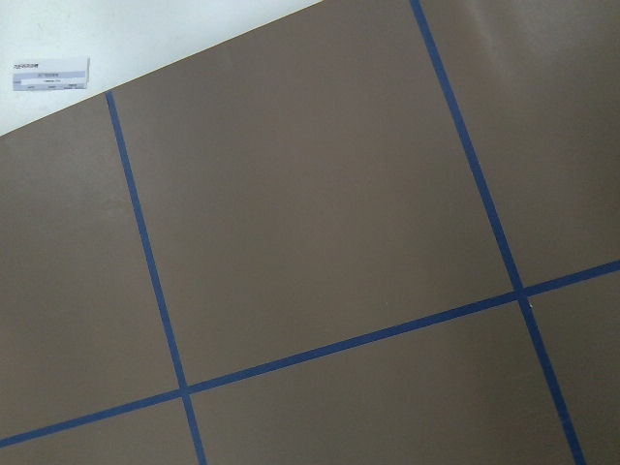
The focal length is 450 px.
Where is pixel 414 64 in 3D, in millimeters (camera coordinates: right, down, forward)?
(121, -198, 524)

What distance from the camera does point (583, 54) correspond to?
1.606 ft

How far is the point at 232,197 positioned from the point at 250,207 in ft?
0.091

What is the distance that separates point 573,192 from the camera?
1.582 ft

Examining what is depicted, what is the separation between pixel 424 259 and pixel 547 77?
0.791ft

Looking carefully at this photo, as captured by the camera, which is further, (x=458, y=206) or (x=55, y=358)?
(x=55, y=358)

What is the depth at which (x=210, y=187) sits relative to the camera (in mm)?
561

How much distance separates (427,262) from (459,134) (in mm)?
149

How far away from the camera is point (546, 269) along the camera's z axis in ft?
1.583

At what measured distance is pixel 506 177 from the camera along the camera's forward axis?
1.630 feet

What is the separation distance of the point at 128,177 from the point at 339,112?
284 millimetres

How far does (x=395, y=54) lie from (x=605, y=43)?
0.739ft

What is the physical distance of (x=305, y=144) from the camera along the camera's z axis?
0.542 meters

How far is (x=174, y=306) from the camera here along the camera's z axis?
0.559m

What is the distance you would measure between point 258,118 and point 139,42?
30.9 centimetres

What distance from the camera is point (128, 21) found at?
72.2 cm

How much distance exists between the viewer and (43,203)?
605 millimetres

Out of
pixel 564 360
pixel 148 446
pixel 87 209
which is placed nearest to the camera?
pixel 564 360

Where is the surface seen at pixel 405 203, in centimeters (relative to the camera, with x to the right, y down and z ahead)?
(10.9, -3.5, 51.6)

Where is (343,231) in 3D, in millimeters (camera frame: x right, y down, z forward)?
(39, -4, 526)

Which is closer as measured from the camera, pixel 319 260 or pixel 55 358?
pixel 319 260

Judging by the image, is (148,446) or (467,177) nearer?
(467,177)

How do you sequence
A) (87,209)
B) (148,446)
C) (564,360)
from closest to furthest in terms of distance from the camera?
(564,360), (148,446), (87,209)
